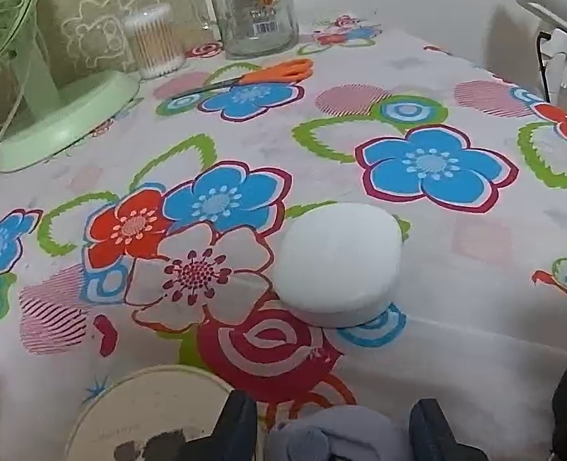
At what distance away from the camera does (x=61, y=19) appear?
1.443 ft

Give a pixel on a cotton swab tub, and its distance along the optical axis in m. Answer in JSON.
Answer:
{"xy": [150, 41], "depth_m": 0.429}

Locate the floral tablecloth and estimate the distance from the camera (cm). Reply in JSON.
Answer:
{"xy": [503, 253], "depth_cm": 16.2}

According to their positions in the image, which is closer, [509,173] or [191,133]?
[509,173]

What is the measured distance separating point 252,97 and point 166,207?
137mm

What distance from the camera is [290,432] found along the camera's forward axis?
115 millimetres

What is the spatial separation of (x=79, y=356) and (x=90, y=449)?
2.10 inches

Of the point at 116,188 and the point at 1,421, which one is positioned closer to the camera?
the point at 1,421

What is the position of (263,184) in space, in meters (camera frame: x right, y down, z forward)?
(-0.011, -0.024, 0.232)

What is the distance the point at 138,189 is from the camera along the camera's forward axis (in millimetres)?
263

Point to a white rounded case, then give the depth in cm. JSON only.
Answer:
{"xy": [340, 264], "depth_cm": 15.2}

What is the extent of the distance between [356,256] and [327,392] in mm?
49

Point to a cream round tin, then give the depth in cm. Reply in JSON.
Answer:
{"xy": [145, 447], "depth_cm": 11.9}

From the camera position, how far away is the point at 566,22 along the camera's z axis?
1.546ft

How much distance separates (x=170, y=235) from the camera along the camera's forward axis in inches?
8.54

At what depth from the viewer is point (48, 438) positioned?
13.9 centimetres

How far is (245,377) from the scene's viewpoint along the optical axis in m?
0.143

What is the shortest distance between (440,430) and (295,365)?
0.061 meters

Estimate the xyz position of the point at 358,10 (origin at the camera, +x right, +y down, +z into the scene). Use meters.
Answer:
(0.098, -0.319, 0.561)

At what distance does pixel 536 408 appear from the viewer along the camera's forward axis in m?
0.110

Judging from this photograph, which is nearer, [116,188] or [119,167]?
[116,188]
